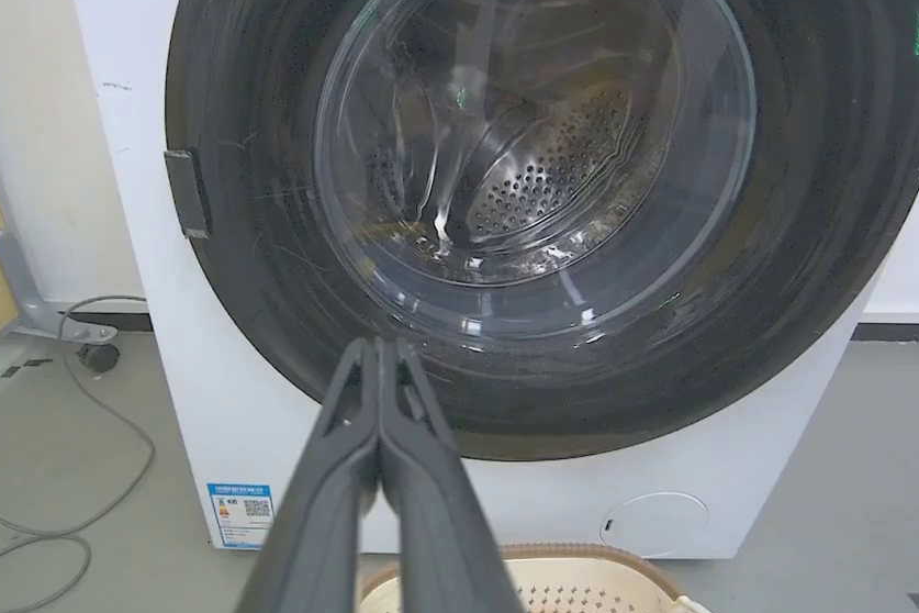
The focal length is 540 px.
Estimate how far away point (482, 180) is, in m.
0.45
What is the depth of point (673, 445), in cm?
51.8
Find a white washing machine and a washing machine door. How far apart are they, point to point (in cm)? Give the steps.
White washing machine: at (185, 397), depth ≈ 51.5 cm
Washing machine door: at (811, 216), depth ≈ 34.7 cm
Difference in the image plane ≈ 50.1 cm
Depth difference = 51.5 − 34.7 = 16.8 cm
Straight-line distance = √(difference in the image plane² + depth difference²) = √(50.1² + 16.8²) = 52.8 cm
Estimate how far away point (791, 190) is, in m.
0.34
